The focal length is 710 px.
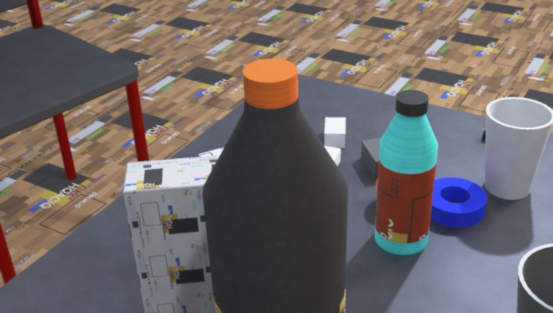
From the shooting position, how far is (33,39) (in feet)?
5.67

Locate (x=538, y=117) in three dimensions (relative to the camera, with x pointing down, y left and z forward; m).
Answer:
(-0.044, -0.291, 0.792)

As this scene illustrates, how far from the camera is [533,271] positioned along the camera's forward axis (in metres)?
0.57

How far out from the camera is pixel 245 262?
1.343 ft

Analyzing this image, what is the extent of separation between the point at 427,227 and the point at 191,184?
0.934 feet

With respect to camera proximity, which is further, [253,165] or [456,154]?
[456,154]

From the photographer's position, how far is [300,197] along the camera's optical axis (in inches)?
15.52

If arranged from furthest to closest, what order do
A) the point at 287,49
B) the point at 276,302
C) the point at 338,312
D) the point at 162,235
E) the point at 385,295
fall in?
the point at 287,49 > the point at 385,295 > the point at 162,235 > the point at 338,312 > the point at 276,302

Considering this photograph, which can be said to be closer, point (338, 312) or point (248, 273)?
point (248, 273)

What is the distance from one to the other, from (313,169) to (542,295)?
290mm

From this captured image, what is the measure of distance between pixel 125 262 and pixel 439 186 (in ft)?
1.16

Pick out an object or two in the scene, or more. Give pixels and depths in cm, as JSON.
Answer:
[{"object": "bottle", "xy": [276, 206], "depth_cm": 39.2}, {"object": "cup", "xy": [514, 145], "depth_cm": 75.6}, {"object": "block", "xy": [334, 132], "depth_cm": 89.9}]

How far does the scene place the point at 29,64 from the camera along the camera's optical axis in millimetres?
1603

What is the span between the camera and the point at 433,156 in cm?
67.5

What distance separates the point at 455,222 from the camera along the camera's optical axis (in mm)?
760

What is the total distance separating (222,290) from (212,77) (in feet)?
7.12

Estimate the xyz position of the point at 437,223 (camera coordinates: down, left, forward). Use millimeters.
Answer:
(72, -175, 770)

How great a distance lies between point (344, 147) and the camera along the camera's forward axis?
906 millimetres
